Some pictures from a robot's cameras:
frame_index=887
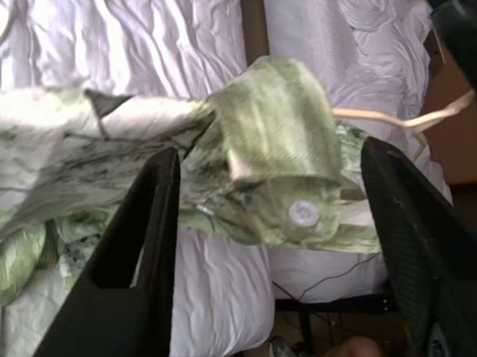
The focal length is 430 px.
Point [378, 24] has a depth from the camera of 177 centimetres.
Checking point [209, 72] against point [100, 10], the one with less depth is point [100, 10].
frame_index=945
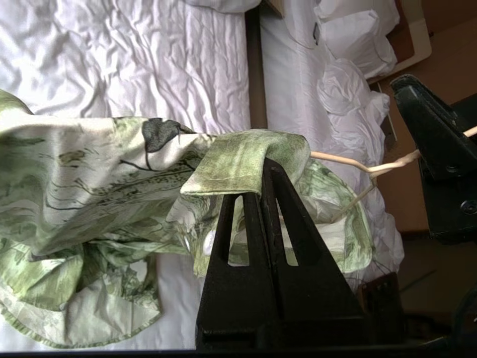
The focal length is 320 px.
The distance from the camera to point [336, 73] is 190 centimetres.
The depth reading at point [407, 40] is 265 centimetres.
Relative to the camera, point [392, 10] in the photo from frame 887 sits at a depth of 181 centimetres.
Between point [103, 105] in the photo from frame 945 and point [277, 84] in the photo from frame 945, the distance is 131 centimetres.
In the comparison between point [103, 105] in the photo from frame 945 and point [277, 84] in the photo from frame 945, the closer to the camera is point [103, 105] in the photo from frame 945.
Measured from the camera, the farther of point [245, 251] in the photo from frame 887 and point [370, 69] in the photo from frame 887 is point [370, 69] in the photo from frame 887.
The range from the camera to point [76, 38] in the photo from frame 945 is 68 centimetres.
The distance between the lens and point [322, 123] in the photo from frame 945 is 180 centimetres.
